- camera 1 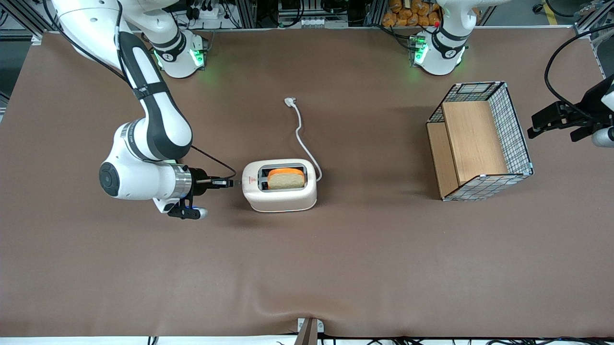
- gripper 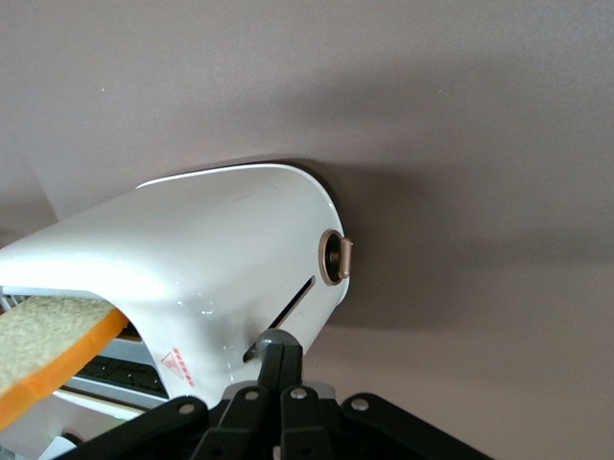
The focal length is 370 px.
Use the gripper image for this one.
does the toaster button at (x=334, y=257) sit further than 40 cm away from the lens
no
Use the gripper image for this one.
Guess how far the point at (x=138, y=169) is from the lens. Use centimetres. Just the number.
37.3
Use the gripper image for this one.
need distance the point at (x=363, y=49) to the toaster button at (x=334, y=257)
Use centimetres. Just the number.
14.0
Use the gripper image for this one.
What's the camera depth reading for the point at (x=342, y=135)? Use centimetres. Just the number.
26.9
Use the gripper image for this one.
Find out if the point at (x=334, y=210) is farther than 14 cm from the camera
yes
